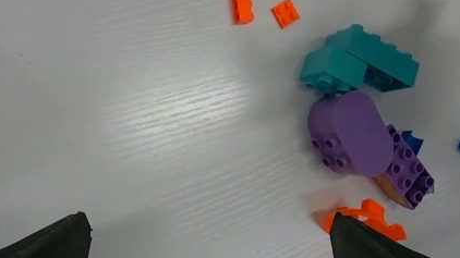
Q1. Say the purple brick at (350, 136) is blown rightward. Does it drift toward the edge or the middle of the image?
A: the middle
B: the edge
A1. B

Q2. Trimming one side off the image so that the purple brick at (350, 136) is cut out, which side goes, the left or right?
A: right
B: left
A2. A

